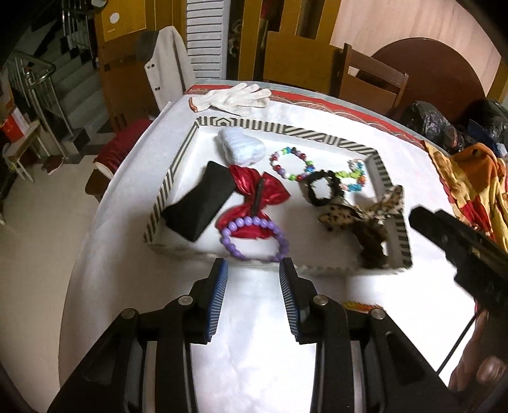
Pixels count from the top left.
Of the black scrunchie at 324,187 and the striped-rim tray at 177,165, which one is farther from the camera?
black scrunchie
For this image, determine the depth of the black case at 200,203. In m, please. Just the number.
0.214
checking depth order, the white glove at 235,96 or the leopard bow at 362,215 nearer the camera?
leopard bow
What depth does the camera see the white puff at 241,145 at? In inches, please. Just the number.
9.7
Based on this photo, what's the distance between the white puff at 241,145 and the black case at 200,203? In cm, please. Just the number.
9.5
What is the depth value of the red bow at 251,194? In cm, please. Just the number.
24.4
